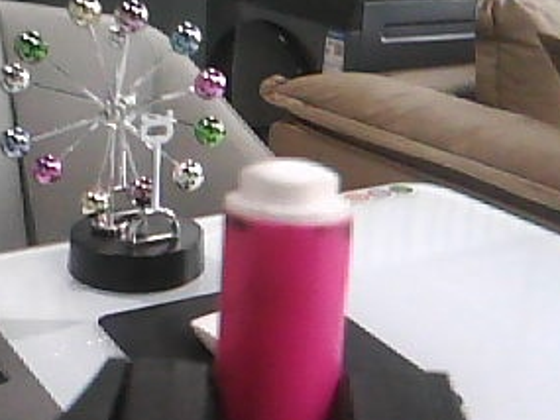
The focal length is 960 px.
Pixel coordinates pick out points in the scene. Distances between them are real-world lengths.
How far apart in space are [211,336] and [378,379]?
20.14 inches

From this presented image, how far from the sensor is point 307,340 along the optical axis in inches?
4.09

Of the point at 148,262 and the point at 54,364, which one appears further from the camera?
the point at 148,262

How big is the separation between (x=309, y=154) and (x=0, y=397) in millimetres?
1228

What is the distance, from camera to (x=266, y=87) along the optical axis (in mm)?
1812

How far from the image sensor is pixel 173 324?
0.671m

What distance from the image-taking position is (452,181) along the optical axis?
145.3 centimetres

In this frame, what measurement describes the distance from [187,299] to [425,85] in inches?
46.89

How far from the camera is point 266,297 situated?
10.2 cm

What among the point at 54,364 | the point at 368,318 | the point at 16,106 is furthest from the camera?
the point at 16,106

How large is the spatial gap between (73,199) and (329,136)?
0.836 m

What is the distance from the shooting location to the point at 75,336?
0.654 m

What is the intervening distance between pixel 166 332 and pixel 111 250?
98 mm

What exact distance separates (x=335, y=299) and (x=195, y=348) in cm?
54.7

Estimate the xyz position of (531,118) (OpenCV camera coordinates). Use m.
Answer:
(0.376, -0.137, 1.446)

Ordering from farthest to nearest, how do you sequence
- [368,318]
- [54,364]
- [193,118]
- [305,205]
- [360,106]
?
[360,106]
[193,118]
[368,318]
[54,364]
[305,205]

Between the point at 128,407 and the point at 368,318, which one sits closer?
the point at 128,407

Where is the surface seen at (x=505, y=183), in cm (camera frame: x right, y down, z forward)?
(31.7, -3.7, 135.5)

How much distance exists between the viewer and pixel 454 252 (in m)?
0.828

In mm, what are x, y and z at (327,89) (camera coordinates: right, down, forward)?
(85, -217, 1731)

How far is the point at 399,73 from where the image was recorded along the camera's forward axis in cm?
195.1

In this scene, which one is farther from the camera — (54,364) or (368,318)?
(368,318)

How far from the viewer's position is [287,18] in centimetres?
211.7
